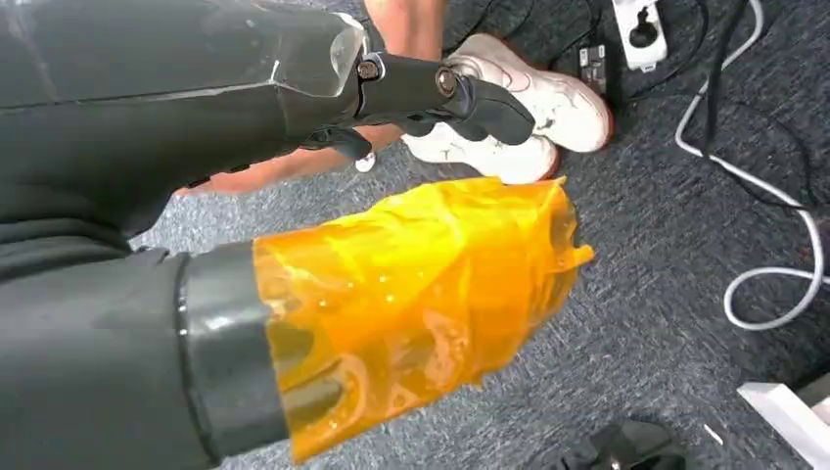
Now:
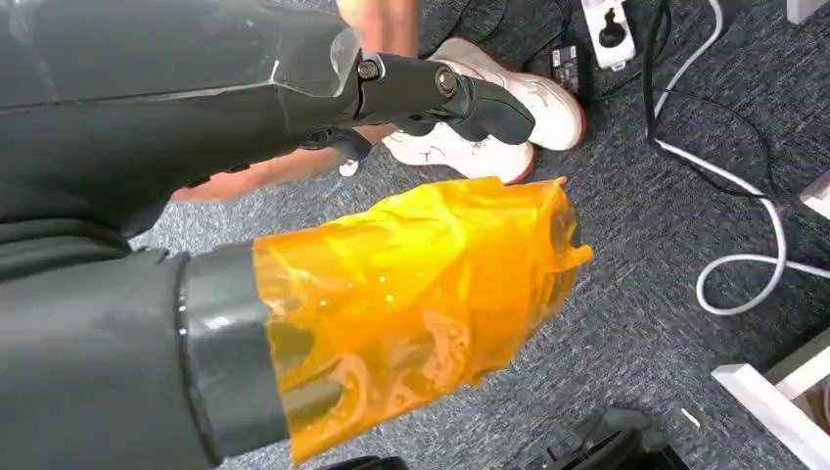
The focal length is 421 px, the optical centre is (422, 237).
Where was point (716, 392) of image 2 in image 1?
[742, 409]
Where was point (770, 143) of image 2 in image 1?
[809, 152]
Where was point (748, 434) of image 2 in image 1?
[774, 455]
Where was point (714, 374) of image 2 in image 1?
[739, 391]
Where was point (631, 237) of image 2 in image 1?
[656, 245]
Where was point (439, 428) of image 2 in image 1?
[450, 431]
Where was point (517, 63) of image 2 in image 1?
[542, 61]
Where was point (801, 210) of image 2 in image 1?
out of view
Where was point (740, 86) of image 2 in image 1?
[778, 91]
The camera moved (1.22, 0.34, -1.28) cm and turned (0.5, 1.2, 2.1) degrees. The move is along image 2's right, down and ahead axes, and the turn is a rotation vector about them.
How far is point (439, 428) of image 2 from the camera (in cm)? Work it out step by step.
In image 1: (450, 431)
Lens distortion: small
Corrected for the turn = (450, 431) rotated by (-0.5, -1.2, -2.1) degrees = (448, 434)
Shift in x = 448 - 439 = 9 px, too small to triangulate
Depth by eye ~ 60.9 cm
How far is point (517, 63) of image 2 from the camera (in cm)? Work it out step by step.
In image 1: (542, 61)
Lens distortion: small
Corrected for the turn = (542, 61) rotated by (-0.5, -1.2, -2.1) degrees = (526, 62)
Shift in x = 526 - 517 = 9 px, too small to triangulate
Depth by eye ~ 69.6 cm
